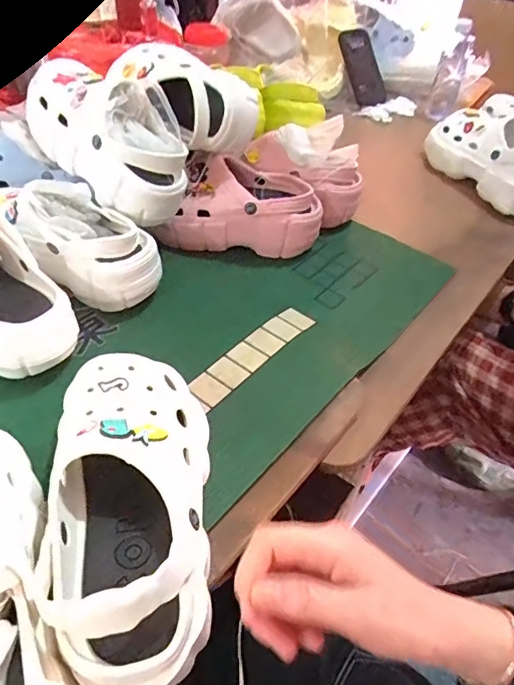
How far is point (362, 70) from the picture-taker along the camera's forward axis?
1040 mm

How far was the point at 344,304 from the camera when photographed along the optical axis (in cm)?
64.1

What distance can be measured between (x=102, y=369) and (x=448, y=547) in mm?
921

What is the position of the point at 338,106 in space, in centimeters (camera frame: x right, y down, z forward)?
(17.4, -50.3, 104.9)

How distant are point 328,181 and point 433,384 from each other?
1.230 ft

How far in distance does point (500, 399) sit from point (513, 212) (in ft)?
0.992

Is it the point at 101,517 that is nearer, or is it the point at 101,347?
the point at 101,517

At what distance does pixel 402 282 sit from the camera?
2.196 ft

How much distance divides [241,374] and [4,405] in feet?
0.778

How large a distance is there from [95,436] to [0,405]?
18.8cm

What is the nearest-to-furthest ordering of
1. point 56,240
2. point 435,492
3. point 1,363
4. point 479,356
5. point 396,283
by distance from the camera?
1. point 1,363
2. point 56,240
3. point 396,283
4. point 479,356
5. point 435,492

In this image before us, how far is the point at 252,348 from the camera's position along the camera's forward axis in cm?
55.0

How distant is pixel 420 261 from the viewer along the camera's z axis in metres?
0.686

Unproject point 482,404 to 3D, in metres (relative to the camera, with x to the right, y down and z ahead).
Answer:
(0.345, 0.095, 0.753)

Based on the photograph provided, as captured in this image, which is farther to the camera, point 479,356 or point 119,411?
point 479,356

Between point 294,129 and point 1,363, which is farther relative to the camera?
point 294,129

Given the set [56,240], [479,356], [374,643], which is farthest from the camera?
[479,356]

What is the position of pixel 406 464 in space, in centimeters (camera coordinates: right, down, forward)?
(37.0, 30.3, 122.1)

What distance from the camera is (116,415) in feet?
1.269

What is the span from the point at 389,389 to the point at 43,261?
413mm

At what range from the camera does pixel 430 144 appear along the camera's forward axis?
2.923 feet

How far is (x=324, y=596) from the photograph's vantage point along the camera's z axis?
0.260 meters

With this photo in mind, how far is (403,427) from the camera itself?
0.923 metres
